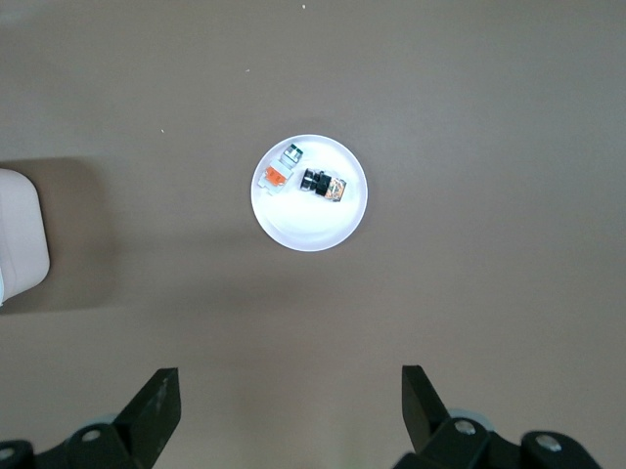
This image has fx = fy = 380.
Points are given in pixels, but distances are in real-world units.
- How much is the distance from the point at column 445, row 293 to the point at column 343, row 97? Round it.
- about 0.36 meters
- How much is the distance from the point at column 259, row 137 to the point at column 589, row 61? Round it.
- about 0.52 meters
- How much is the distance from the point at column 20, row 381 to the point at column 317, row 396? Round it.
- about 0.53 meters
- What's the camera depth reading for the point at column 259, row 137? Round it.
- about 0.60 meters
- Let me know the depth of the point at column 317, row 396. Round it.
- about 0.67 meters
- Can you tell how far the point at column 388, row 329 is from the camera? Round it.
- about 0.65 meters
